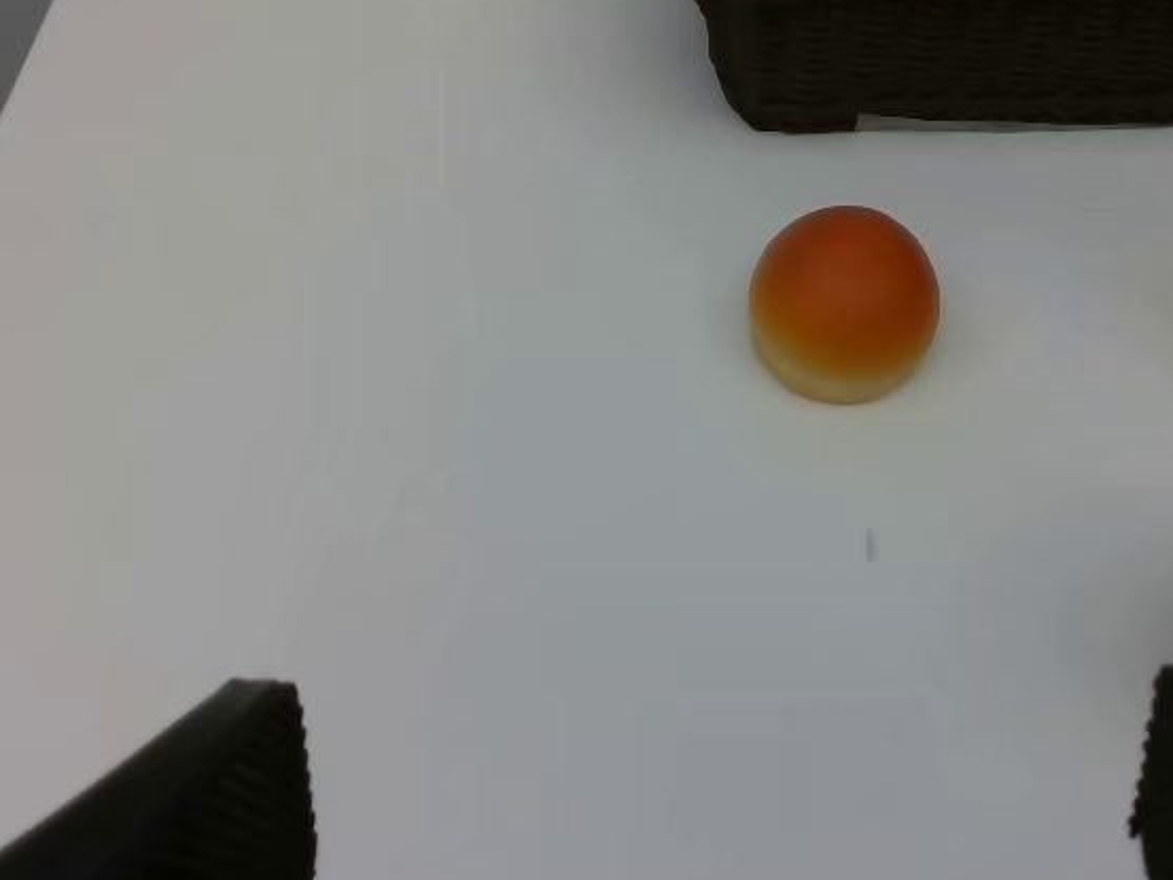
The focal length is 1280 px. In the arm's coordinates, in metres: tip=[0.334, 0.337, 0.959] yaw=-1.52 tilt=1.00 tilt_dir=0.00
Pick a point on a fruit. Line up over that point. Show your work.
Fruit: pixel (845, 304)
Spot straight below the gripper: below the picture
Offset right in the picture ≈ 0.066 m
Offset up in the picture ≈ 0.219 m
Picture right, in the arm's axes = (cos(yaw), sin(yaw)) = (cos(-1.52), sin(-1.52)) = (0.051, -0.999)
Picture up, in the arm's axes = (-sin(yaw), cos(yaw)) = (0.999, 0.051)
Move = offset right · picture right + offset up · picture up = 0.066 · (0.051, -0.999) + 0.219 · (0.999, 0.051) = (0.222, -0.055) m
New position = tip + move = (0.334, 0.337) + (0.222, -0.055) = (0.556, 0.282) m
Length of the move = √(0.222² + (-0.055)²) = 0.229 m
Lined up before the move (within 0.02 m)? 0.229 ≥ 0.02, so no
